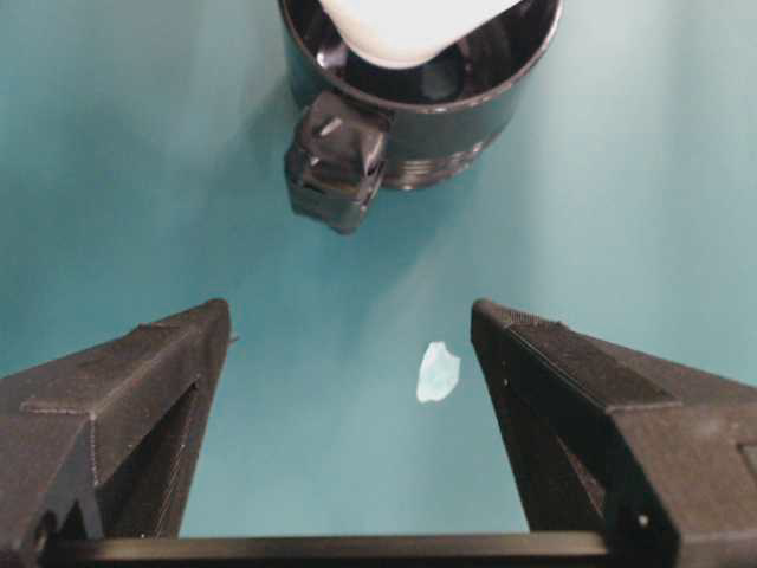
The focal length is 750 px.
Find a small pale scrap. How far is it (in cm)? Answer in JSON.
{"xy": [440, 367], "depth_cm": 23.5}
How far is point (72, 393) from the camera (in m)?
0.103
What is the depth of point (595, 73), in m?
0.259
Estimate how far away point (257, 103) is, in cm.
25.3
